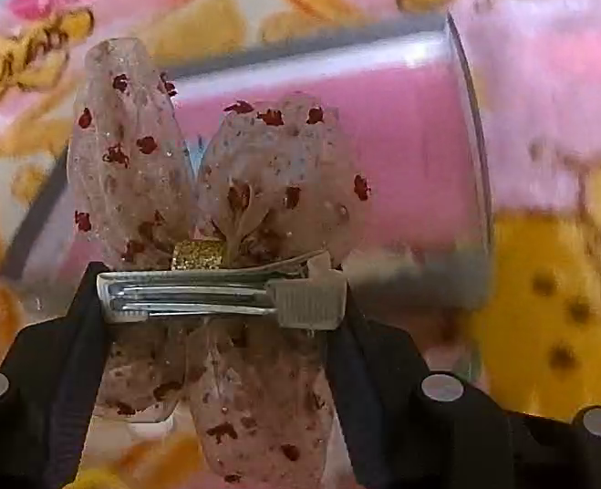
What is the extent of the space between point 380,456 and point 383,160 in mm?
300

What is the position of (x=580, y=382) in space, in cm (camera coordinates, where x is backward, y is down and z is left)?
(-23.2, 6.8, -13.0)

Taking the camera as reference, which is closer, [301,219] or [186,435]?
[301,219]

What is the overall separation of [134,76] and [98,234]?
36mm

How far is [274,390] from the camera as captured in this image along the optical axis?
0.110m

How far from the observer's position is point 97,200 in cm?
11.1

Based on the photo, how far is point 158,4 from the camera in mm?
625

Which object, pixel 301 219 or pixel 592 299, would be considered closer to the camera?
pixel 301 219

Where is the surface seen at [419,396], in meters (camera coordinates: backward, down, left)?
(-0.081, 0.023, -0.018)

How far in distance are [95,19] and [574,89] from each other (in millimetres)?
582

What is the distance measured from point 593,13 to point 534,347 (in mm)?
283

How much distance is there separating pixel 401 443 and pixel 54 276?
358mm

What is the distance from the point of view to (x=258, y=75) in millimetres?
445

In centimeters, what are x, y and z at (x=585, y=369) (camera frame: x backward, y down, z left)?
(-23.5, 6.3, -13.4)

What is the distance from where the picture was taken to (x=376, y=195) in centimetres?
34.3

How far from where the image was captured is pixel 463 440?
0.236ft

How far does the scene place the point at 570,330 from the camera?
0.250 metres

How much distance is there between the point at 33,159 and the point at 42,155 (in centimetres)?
1.1

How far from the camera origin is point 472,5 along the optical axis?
425 mm

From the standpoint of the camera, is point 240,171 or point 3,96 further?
point 3,96

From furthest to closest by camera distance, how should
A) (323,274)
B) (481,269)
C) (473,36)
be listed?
(473,36)
(481,269)
(323,274)

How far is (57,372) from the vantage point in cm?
8.1

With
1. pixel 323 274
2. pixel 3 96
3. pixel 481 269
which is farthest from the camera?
pixel 3 96
